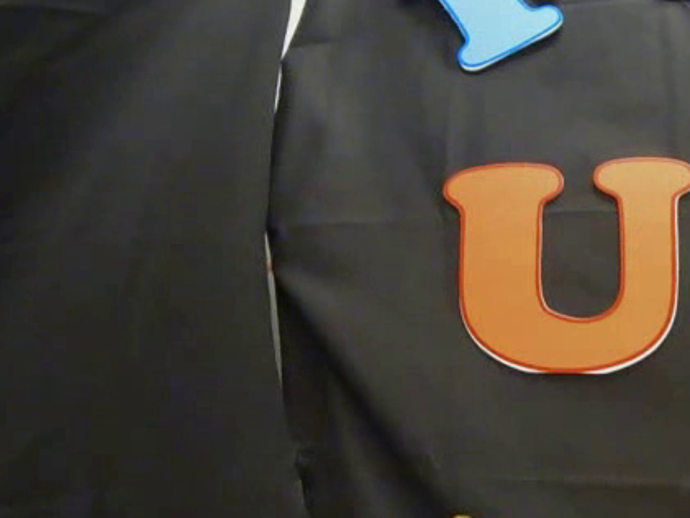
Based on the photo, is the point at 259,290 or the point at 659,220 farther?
the point at 259,290

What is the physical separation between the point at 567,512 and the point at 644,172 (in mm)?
530

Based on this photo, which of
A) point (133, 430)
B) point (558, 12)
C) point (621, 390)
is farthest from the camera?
point (558, 12)

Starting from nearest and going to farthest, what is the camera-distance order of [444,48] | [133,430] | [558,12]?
[133,430] → [558,12] → [444,48]

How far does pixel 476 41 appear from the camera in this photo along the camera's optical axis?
0.753m

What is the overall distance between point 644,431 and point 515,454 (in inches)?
7.12

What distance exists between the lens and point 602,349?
576 mm

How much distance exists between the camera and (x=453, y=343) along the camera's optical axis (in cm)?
68.8

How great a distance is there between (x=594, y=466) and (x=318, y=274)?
1.637 feet

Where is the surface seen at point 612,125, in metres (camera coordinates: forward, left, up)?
(0.622, -0.334, 0.221)

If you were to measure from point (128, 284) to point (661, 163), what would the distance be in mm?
705

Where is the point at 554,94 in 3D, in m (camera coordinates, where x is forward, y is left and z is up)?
(0.676, -0.269, 0.279)

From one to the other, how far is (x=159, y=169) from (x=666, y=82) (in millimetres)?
696

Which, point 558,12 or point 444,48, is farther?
point 444,48

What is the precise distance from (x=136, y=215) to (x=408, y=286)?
0.404 m

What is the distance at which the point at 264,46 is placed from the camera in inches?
32.62

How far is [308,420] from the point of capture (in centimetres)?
77.0

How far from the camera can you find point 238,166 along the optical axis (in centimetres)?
77.8

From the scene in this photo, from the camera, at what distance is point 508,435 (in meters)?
0.630

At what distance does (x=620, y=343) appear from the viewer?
22.25 inches

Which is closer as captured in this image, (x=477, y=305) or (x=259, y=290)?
(x=477, y=305)

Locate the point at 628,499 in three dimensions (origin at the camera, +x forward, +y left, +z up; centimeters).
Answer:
(52.1, -34.4, -34.6)

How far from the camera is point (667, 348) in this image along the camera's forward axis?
53.1cm
